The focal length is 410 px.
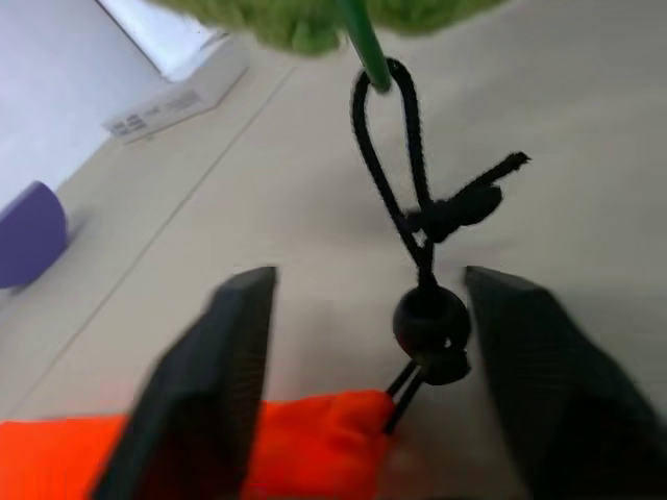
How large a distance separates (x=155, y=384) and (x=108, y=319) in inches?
6.93

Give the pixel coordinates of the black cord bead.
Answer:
(430, 319)

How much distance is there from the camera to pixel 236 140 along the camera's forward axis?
0.985 feet

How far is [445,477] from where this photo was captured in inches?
3.15

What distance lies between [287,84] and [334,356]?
0.889 feet

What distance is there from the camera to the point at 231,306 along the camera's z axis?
7.8cm

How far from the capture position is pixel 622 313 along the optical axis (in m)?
0.090

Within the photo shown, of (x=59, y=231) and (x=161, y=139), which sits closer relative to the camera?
(x=59, y=231)

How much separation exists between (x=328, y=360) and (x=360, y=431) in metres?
0.030

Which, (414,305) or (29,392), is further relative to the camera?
(29,392)

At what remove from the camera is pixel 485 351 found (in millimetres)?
92

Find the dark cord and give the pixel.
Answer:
(387,156)

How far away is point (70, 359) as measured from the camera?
213 mm

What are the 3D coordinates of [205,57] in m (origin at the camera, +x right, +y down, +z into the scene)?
(-0.116, -0.178, 0.372)

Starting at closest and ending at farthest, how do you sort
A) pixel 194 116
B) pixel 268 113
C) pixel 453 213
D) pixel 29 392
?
pixel 453 213 → pixel 29 392 → pixel 268 113 → pixel 194 116

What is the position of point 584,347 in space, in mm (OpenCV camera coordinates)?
(42, 16, 68)

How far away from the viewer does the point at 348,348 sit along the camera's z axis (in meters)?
0.114

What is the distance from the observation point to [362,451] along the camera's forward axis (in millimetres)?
83

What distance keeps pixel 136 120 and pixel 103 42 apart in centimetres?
48.3
